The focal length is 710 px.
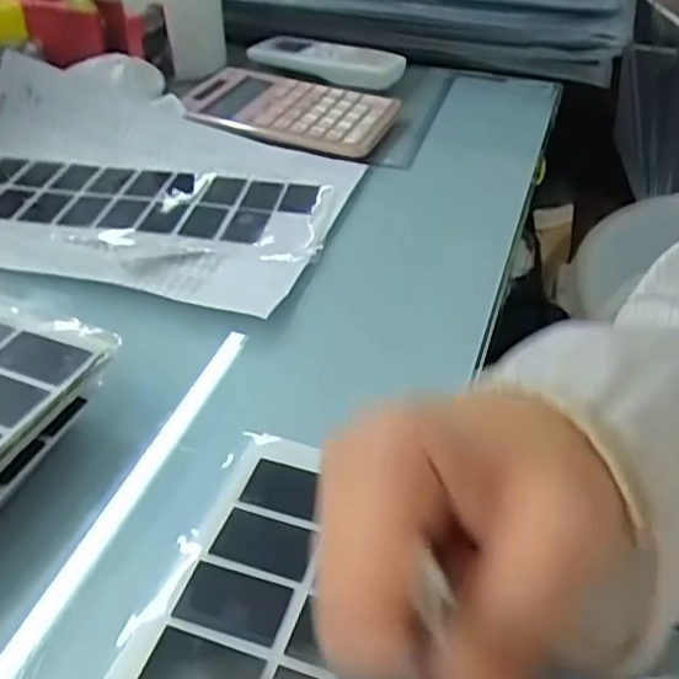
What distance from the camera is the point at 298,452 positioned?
13.04 inches

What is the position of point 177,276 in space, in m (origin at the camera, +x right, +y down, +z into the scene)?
(-0.101, -0.040, 0.443)

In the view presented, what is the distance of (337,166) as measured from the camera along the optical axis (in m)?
0.55

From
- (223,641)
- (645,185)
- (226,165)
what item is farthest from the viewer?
(645,185)

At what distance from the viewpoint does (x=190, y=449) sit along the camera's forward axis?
33.4 cm

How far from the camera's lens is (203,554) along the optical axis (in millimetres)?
286

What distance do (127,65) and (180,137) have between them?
0.274ft

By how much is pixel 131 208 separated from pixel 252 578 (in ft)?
1.06

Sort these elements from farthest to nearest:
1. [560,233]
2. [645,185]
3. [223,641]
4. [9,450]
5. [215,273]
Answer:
[645,185] → [560,233] → [215,273] → [9,450] → [223,641]

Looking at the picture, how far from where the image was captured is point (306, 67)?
2.316ft

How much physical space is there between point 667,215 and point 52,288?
755mm

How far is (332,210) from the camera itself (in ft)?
1.67

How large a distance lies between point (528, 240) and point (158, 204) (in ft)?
1.50

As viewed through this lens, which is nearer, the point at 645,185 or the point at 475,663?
the point at 475,663

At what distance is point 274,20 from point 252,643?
64.0cm

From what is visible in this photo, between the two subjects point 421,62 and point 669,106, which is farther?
point 669,106

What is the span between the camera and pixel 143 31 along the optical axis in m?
0.61

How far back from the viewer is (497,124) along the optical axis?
0.71 m

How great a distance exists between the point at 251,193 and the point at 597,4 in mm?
387

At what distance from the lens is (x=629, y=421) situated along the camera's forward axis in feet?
0.58

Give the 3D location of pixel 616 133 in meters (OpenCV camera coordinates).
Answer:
(0.392, -0.291, 1.002)

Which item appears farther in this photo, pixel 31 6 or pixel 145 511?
pixel 31 6

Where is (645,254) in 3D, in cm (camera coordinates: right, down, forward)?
(38.0, -10.6, 88.2)
